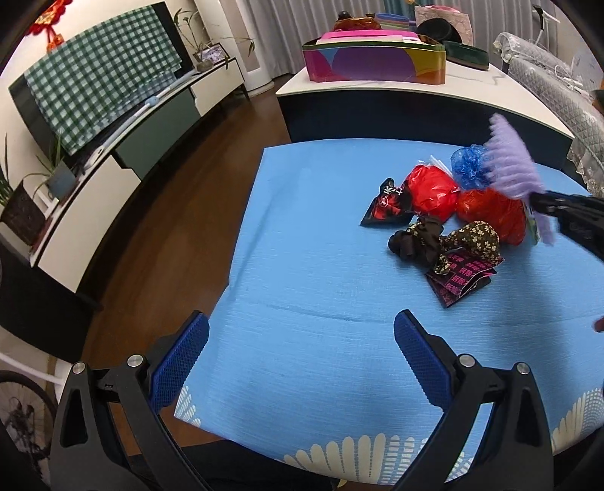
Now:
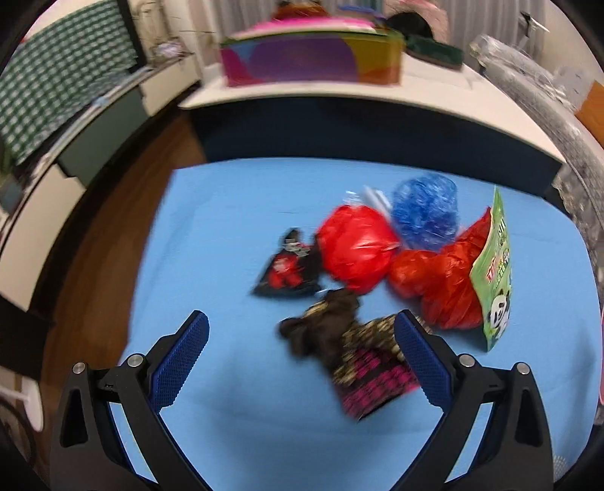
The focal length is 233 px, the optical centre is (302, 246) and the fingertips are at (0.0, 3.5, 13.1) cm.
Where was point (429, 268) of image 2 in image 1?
[485, 200]
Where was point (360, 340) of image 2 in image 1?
[449, 242]
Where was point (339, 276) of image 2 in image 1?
[424, 209]
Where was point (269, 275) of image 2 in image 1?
[376, 209]
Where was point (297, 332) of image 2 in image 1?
[406, 239]
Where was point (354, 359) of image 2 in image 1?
[446, 258]
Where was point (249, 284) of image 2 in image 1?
[360, 218]
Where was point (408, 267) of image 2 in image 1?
[470, 200]
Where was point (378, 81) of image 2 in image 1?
[429, 80]
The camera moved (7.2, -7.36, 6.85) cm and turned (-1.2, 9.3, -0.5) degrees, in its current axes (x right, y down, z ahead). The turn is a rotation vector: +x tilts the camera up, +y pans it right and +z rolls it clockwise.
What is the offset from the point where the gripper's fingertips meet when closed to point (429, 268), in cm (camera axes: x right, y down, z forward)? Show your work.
Match in image 1: (485, 200)
Lens distortion: too large to triangulate
Depth ≈ 15.2 cm
Right of the camera ≈ 9.4 cm
Down from the camera ≈ 1.6 cm
Offset = (right, down, depth) − fingertips = (9.4, 1.6, 15.2) − (0.0, 3.5, 13.1) = (9.4, -1.9, 2.1) cm
Would the fingertips close on that exact spot? no
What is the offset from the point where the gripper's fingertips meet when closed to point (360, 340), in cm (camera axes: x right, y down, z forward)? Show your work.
Match in image 1: (449, 242)
Lens distortion: too large to triangulate
Depth ≈ 14.9 cm
Right of the camera ≈ 4.1 cm
Down from the camera ≈ 6.6 cm
Offset = (right, down, depth) − fingertips = (4.1, 6.6, 14.9) − (0.0, 3.5, 13.1) = (4.1, 3.1, 1.8) cm
Would the fingertips close on that exact spot? no
